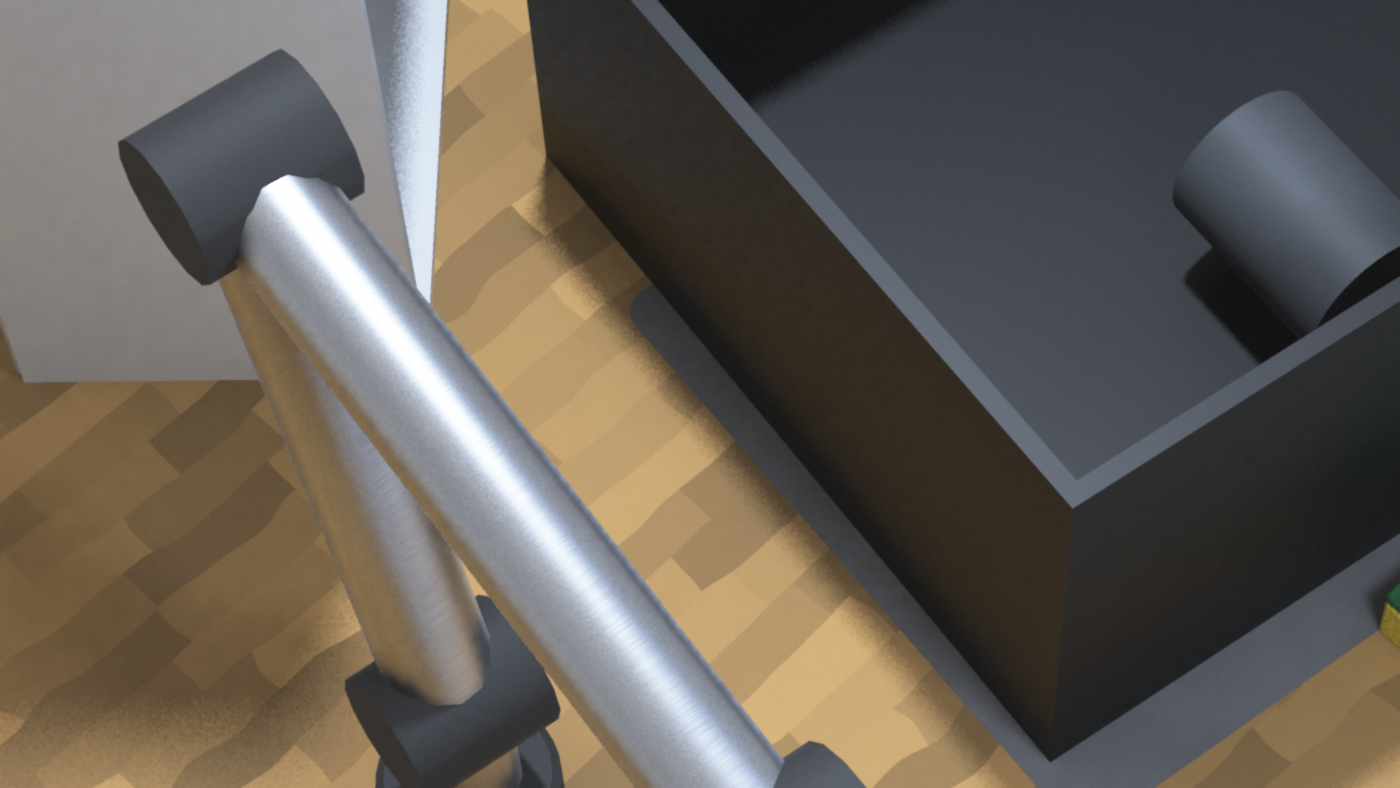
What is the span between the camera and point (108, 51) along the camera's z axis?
157.1 cm

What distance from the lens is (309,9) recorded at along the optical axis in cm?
154.6

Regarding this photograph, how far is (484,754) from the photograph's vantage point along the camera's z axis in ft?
5.112

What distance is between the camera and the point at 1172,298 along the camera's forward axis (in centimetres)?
178.6

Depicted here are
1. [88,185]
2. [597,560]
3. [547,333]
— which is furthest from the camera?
[547,333]

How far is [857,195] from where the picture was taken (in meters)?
1.824

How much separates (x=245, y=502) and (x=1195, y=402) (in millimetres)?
437

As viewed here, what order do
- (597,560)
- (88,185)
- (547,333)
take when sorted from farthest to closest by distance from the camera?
(547,333) → (88,185) → (597,560)

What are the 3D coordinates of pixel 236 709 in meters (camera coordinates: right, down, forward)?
(-0.205, 0.140, 1.695)

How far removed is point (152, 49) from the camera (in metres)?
1.569

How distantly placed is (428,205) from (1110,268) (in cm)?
32.4

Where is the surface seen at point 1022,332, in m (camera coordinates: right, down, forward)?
(0.150, -0.029, 1.779)

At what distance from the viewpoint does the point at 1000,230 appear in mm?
1810

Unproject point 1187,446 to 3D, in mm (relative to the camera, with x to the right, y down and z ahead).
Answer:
(191, 21, 1502)

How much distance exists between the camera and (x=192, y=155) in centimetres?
134.7

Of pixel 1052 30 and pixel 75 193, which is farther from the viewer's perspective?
pixel 1052 30

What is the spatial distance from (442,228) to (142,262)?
17.7cm

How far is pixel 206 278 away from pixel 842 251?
0.298m

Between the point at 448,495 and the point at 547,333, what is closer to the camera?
the point at 448,495

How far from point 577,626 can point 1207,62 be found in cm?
66.0

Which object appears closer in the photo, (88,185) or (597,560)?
(597,560)

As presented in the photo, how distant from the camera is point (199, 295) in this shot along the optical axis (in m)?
1.725

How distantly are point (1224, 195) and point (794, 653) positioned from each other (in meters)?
0.282
